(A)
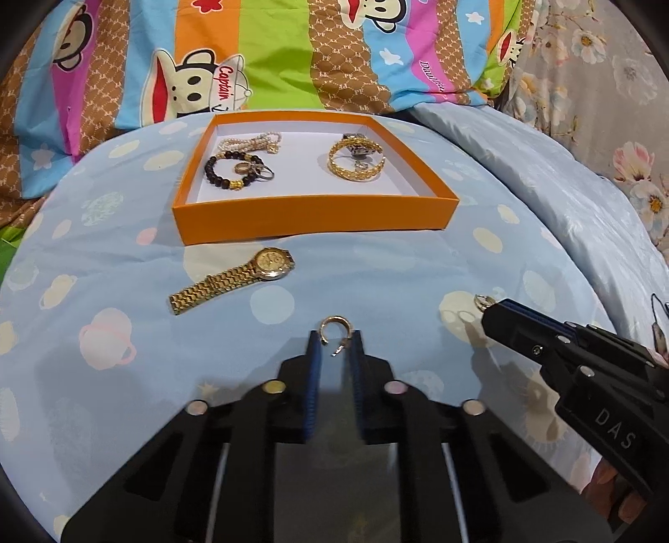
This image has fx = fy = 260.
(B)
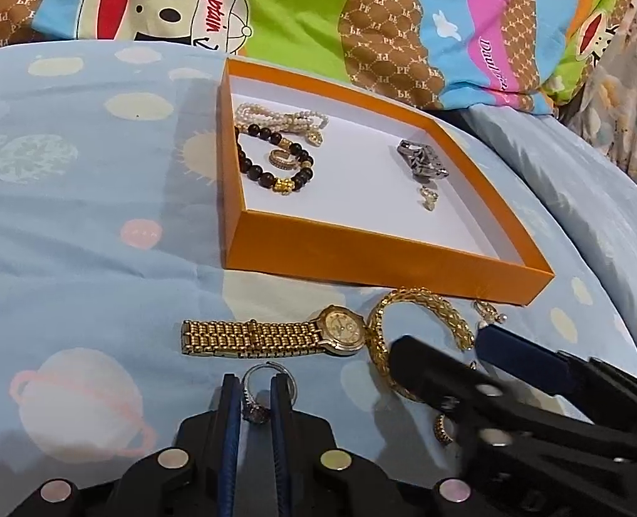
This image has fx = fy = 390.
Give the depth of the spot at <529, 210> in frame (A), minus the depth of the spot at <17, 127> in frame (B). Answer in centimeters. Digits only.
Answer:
11.1
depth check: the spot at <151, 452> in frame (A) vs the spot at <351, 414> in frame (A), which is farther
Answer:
spot at <351, 414> in frame (A)
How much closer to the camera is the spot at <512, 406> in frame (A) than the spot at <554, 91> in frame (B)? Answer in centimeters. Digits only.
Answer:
76.1
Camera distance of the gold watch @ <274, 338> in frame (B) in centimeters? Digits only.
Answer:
14.7
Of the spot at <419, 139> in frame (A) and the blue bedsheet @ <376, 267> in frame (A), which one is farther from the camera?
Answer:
spot at <419, 139> in frame (A)
